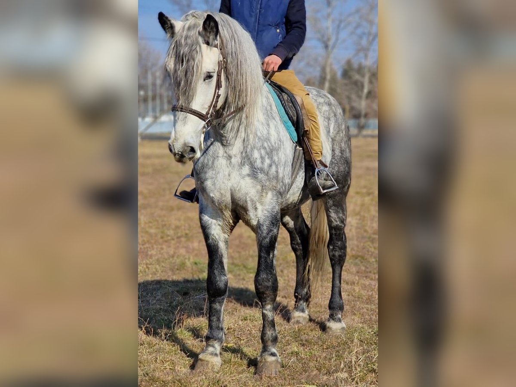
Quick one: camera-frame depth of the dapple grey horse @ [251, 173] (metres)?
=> about 4.23 m
